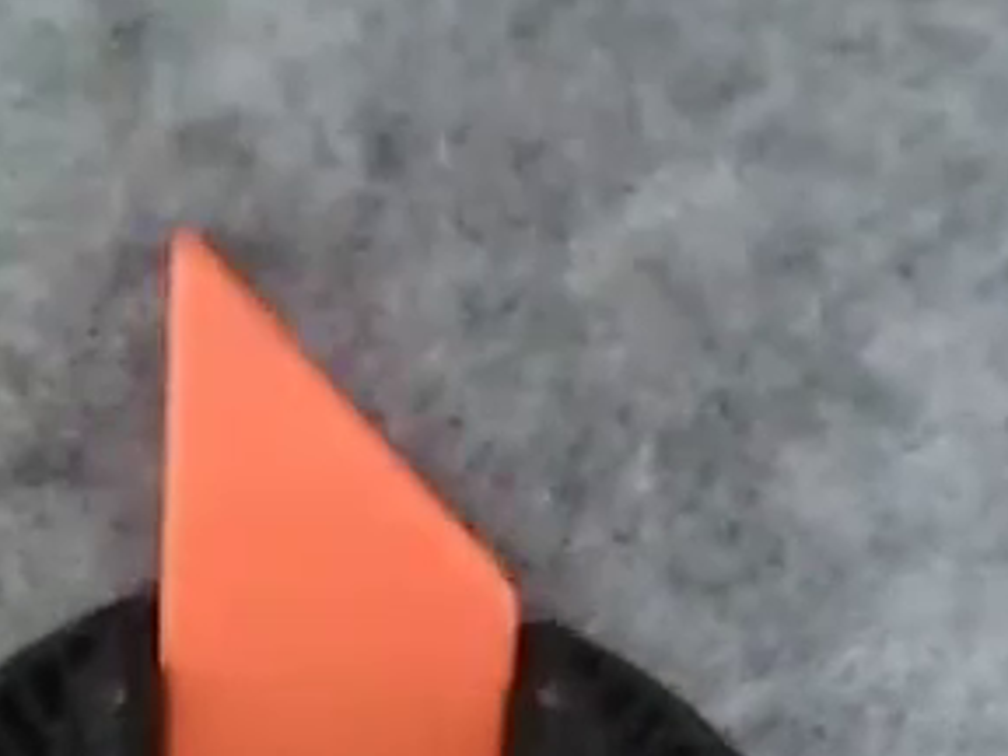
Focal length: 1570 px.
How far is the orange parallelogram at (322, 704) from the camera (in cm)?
11.6
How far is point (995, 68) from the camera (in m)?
0.11
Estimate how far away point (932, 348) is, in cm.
11.6
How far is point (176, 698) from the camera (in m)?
0.11
